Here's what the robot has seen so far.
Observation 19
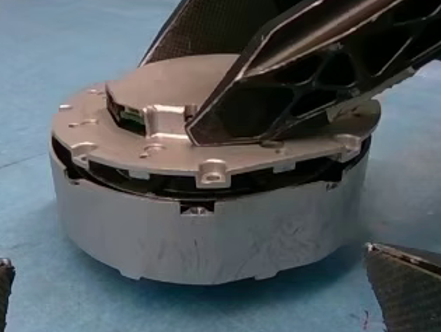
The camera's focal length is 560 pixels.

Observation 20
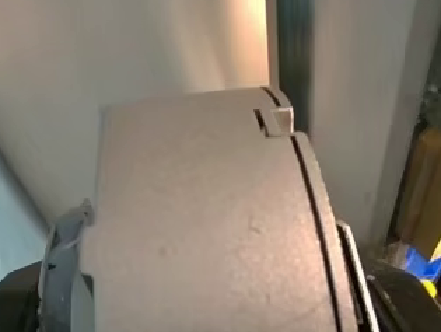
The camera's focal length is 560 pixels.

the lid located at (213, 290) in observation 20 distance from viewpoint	6.5 centimeters
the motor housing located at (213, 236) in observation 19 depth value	13.1 centimeters
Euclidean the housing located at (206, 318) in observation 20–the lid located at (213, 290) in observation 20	0.3 centimeters
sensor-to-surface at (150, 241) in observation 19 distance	13.3 centimeters
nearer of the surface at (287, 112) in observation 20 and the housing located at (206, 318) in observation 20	the housing located at (206, 318) in observation 20
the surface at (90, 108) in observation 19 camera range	15.8 centimeters
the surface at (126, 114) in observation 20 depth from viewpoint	8.7 centimeters
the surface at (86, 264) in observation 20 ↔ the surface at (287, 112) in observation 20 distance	4.1 centimeters
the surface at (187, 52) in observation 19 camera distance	17.9 centimeters
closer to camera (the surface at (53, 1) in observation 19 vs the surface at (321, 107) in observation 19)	the surface at (321, 107) in observation 19
